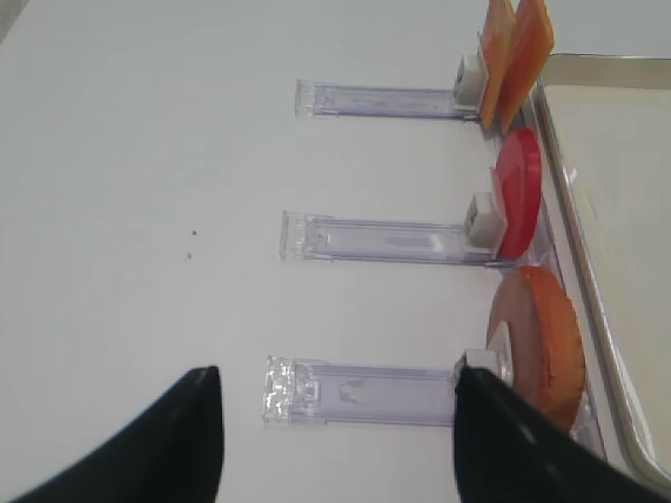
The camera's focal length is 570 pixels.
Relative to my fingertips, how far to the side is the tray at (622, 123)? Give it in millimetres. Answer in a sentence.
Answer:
Laterally, the tray at (622, 123) lies away from the gripper tips by 210 mm to the right.
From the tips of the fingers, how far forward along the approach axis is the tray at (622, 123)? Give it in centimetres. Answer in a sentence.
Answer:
The fingertips would draw level with the tray at (622, 123) after a forward move of 32.2 cm.
